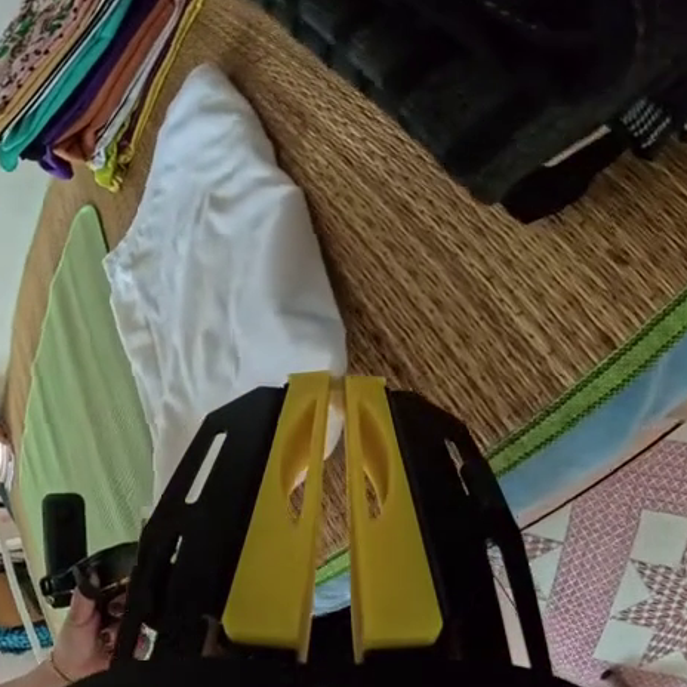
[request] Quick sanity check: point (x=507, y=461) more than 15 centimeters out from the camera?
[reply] Yep
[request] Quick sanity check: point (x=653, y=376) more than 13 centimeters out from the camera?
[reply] Yep
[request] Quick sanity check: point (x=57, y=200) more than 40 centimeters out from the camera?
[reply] Yep
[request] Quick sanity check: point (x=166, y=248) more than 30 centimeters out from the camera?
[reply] Yep
